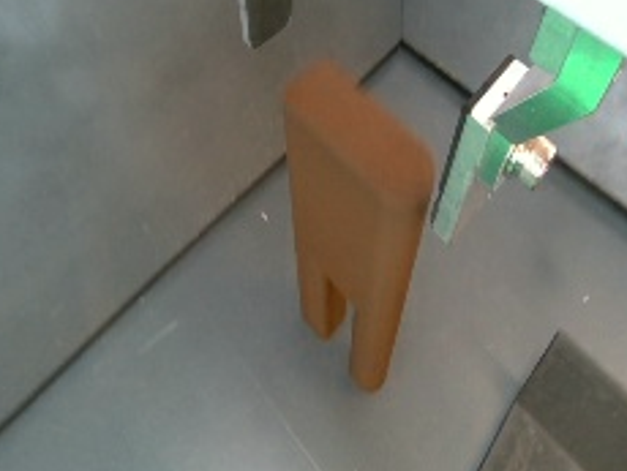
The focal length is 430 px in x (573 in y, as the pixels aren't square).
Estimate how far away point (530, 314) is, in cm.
28.3
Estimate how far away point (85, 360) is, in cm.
27.2
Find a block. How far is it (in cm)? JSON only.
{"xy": [363, 181], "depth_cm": 14.6}
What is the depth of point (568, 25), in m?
0.09
